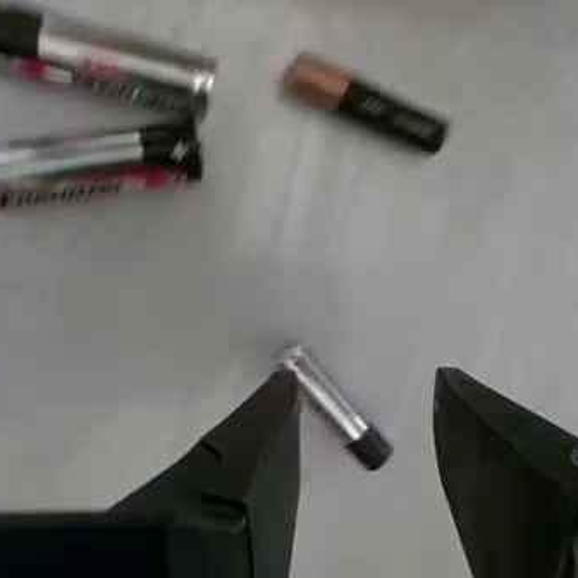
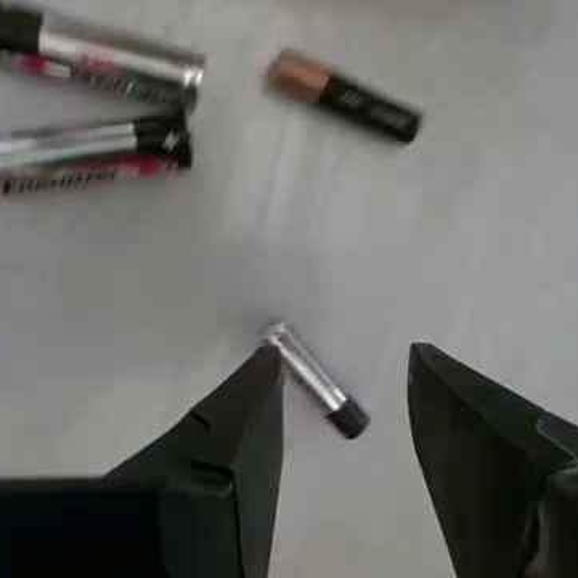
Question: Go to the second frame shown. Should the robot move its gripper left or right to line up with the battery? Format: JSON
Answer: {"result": "left"}

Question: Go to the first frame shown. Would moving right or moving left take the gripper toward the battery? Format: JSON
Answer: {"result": "left"}

